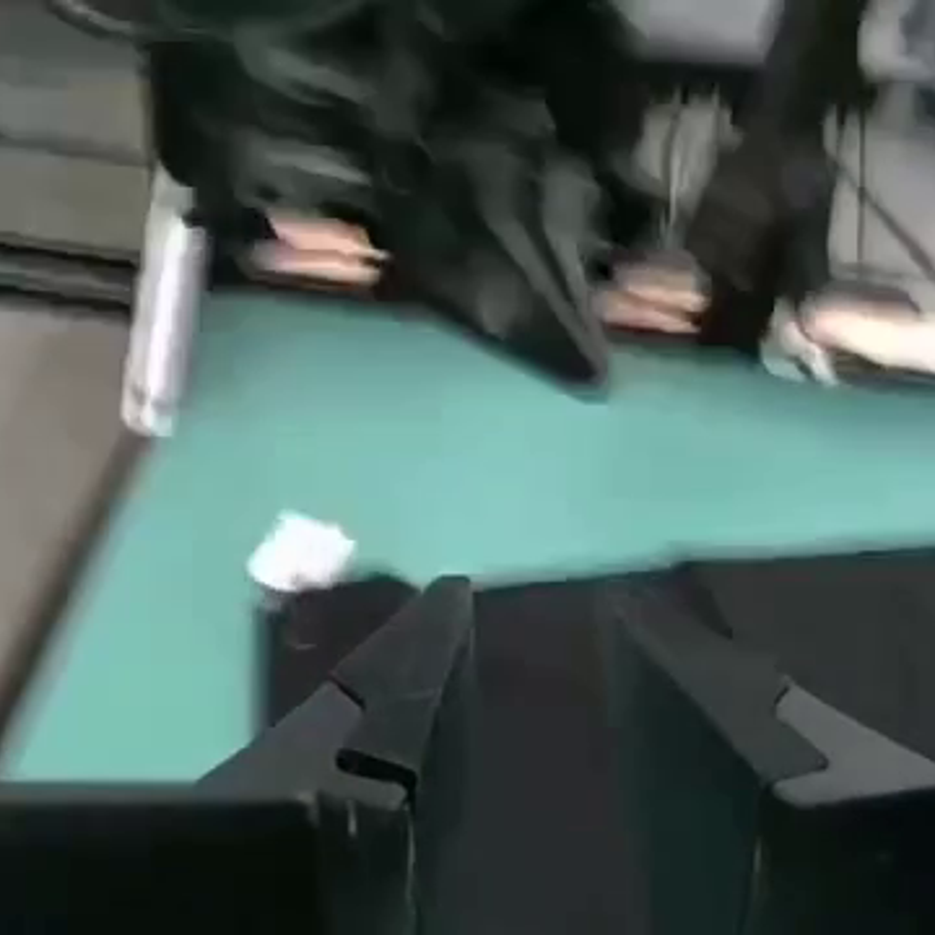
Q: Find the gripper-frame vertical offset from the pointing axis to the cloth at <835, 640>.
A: Down 16.8 centimeters.
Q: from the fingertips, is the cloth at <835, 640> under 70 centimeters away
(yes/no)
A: Yes.
